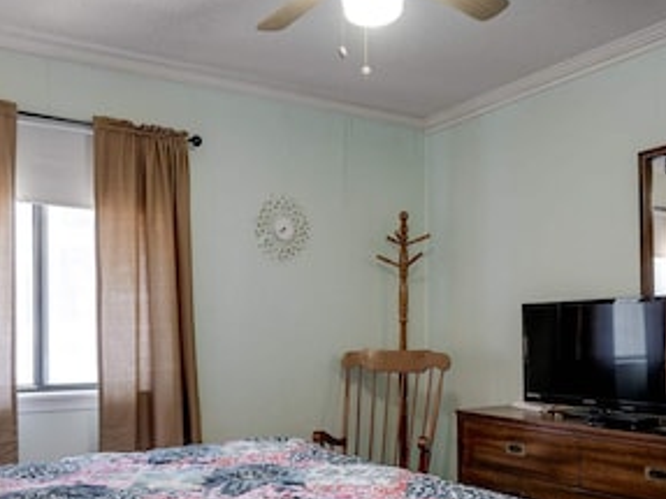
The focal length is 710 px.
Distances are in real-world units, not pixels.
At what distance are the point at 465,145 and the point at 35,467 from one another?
10.7 ft

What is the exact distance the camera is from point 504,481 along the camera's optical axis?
3.40 m

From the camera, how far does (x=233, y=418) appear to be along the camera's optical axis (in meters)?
3.92

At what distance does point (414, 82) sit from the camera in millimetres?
4176

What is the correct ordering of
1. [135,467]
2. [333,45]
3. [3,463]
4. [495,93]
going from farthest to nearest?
[495,93], [333,45], [3,463], [135,467]

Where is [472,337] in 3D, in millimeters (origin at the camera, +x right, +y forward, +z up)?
(858, 4412, -559)

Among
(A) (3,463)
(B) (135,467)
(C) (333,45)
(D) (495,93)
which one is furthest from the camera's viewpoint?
(D) (495,93)

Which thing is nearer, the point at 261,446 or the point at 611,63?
the point at 261,446

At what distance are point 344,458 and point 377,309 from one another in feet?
7.11

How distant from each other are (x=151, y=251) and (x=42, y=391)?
888mm

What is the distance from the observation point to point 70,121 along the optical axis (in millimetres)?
3556

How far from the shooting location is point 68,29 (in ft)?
11.1

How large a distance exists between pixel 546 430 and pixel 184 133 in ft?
7.85

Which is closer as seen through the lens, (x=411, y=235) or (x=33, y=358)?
(x=33, y=358)

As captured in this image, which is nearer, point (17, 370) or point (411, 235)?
point (17, 370)

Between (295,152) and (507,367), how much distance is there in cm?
180

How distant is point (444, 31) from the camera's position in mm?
3493

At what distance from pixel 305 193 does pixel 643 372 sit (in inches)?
83.9

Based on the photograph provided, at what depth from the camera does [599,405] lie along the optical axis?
3.30 metres

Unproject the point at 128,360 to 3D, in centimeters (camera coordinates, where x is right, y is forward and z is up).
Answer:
(-105, 353, -57)

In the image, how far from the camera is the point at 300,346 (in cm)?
422

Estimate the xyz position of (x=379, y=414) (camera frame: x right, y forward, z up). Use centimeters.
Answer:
(29, 449, -107)

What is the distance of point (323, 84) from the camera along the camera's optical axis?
4.22 m
